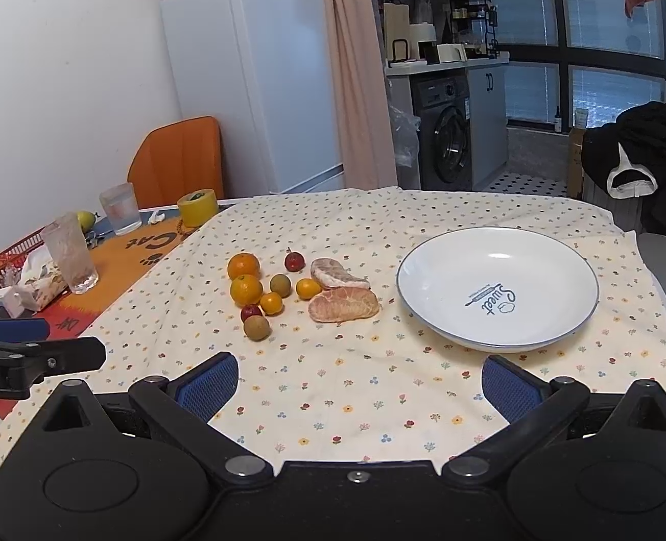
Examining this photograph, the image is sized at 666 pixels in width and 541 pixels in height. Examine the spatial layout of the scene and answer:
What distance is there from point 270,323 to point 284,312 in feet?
0.079

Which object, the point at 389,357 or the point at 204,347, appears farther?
the point at 204,347

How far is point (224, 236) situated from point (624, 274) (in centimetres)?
60.1

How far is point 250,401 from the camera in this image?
314mm

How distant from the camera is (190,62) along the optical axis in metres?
1.191

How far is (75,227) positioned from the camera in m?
0.532

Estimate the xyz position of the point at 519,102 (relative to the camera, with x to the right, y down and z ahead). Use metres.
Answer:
(1.399, -1.286, 2.444)

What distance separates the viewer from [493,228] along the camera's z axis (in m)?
0.425

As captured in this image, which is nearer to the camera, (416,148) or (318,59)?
(318,59)

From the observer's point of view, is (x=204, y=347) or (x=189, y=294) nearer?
(x=204, y=347)

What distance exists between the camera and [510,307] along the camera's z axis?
1.162 ft

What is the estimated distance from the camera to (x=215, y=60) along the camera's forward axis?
1.101m

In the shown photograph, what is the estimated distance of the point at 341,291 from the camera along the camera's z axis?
405 millimetres

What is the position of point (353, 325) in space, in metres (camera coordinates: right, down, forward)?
(0.020, 0.056, 0.386)

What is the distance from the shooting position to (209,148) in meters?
1.193

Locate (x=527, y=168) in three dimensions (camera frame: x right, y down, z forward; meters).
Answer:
(1.472, -0.782, 2.553)

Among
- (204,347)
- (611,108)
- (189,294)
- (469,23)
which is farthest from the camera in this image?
(469,23)

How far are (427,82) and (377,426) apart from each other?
70.09 inches

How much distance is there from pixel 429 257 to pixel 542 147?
102.00 inches

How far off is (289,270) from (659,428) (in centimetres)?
46.2

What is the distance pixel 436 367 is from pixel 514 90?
9.374 ft

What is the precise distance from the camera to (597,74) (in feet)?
6.227

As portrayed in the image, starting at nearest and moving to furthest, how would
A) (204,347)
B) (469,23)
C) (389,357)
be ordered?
(389,357) → (204,347) → (469,23)
